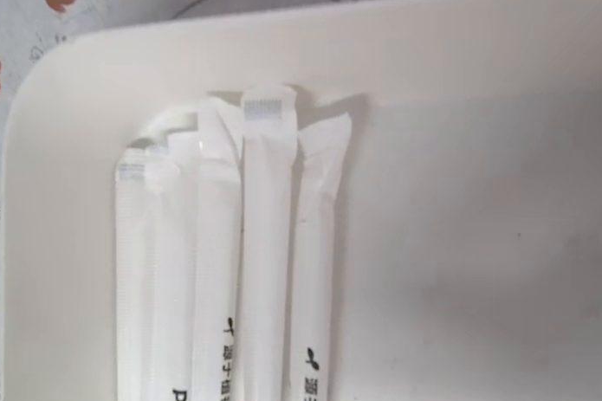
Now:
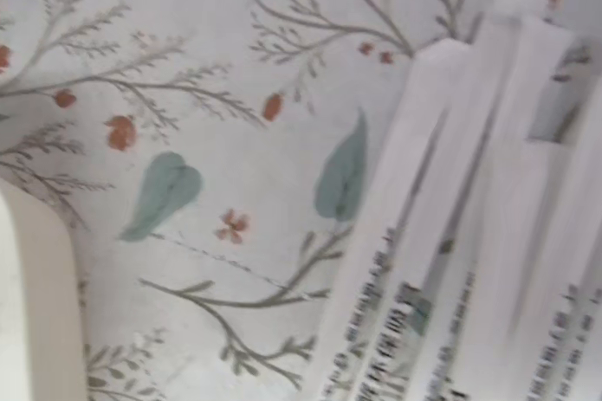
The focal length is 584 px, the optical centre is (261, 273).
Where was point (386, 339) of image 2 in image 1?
out of view
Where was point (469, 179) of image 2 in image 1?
out of view
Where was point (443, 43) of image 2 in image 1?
out of view
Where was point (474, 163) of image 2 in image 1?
out of view
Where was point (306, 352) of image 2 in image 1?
out of view
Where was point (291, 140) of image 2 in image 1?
out of view
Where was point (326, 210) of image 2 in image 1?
out of view
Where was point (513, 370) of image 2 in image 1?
out of view
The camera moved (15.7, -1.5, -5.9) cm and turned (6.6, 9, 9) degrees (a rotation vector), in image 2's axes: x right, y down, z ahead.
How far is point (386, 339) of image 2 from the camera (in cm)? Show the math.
Same point in image 1: out of view, so can't triangulate
Depth ≈ 17.5 cm
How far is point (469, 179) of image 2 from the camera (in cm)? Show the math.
Same point in image 1: out of view, so can't triangulate
Depth ≈ 16.9 cm
